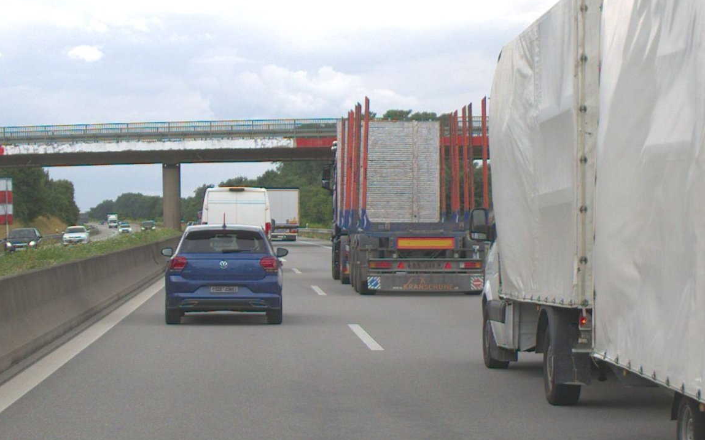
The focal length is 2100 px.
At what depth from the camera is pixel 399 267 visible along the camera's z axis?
4040 cm

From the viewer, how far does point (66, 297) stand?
27.7 m

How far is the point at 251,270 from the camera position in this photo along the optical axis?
28.6m

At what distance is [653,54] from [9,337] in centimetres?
996

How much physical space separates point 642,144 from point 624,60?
0.60m

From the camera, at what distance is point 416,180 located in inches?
1991

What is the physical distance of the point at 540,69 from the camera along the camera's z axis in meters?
18.1

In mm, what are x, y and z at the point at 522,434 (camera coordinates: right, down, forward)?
(1214, 1517, 15044)

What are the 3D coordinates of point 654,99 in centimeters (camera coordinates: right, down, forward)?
(177, -70, 1243)

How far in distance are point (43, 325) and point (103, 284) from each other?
32.9 ft

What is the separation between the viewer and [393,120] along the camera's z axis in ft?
166

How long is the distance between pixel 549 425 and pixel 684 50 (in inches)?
179

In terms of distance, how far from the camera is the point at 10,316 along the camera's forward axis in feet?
71.1

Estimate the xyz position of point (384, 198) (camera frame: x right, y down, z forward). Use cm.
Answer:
(62, -41, 4067)

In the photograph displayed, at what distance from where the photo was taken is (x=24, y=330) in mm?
22289

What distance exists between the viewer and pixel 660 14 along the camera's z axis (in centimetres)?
1259

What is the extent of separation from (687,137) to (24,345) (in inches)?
438

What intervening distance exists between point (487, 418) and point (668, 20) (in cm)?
487
